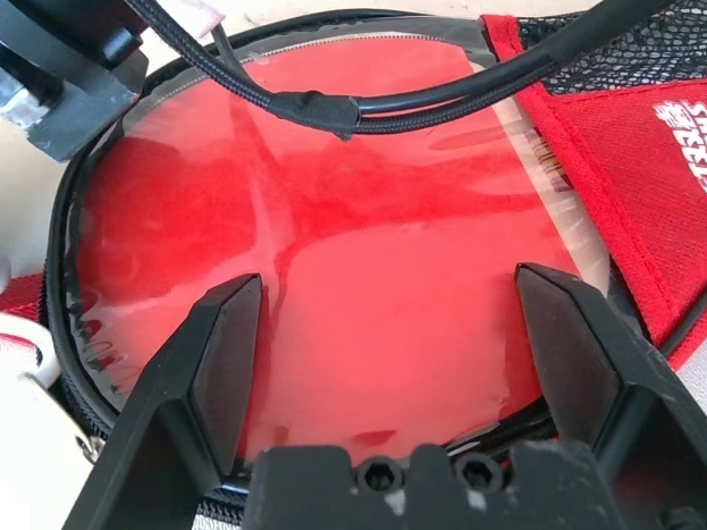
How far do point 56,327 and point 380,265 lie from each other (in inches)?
3.65

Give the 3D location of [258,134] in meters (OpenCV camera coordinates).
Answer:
(-0.034, -0.046, 0.158)

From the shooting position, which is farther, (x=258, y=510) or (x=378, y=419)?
(x=378, y=419)

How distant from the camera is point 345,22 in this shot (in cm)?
18.4

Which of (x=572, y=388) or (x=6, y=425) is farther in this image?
(x=6, y=425)

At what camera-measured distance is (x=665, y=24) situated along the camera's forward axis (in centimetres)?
17.5

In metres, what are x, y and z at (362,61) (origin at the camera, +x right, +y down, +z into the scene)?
(0.003, -0.078, 0.171)

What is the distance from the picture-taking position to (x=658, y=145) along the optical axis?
149 millimetres

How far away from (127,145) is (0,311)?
0.221 ft

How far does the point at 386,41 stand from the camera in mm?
175

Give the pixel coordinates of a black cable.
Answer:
(333, 109)

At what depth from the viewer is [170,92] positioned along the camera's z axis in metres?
0.170

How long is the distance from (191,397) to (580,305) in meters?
0.075

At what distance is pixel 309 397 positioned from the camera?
0.117 meters

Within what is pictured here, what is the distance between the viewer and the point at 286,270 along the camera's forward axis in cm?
13.4

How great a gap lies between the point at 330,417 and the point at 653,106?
0.153m

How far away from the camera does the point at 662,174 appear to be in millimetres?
143

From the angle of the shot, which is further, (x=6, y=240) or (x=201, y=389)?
(x=6, y=240)
